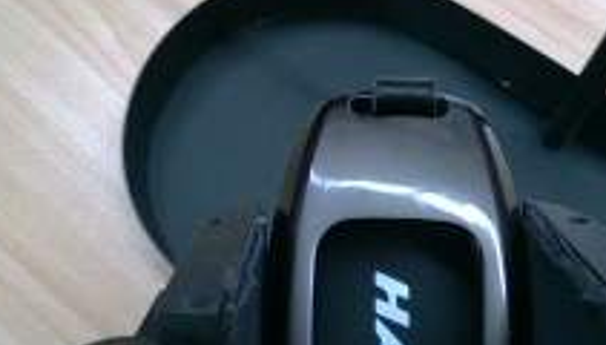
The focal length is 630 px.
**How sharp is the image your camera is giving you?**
It is rather soft and low in detail, with slightly blurred edges.

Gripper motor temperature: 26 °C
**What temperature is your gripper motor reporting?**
The gripper motor is reporting 26 °C.

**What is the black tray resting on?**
A light wood-grain surface

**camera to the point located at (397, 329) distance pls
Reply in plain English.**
The distance from the camera to the point located at (397, 329) is 8.6 centimeters.

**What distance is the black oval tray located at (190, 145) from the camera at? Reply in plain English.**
The estimated depth of the black oval tray located at (190, 145) from the camera is 27.4 centimeters.

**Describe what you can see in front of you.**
A glossy dark grey object with a rounded frame, a small black strap at its top and white lettering inside sits between two black gripper jaws, above a dark rounded tray on a light wooden surface.

